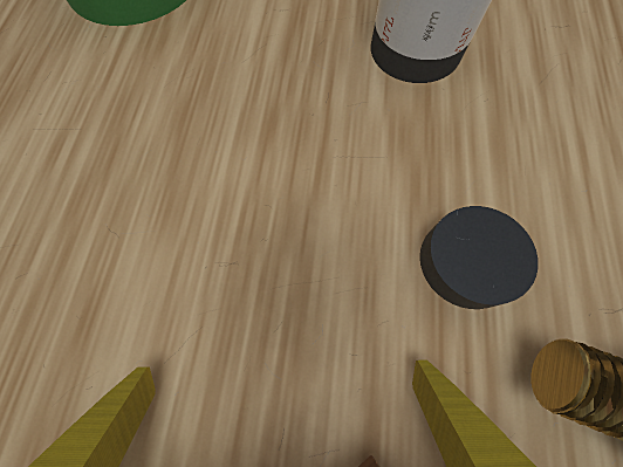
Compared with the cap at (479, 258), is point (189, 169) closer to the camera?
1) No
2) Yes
1
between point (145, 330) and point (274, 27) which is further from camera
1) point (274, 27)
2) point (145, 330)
1
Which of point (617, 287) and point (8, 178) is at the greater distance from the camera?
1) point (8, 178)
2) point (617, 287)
1
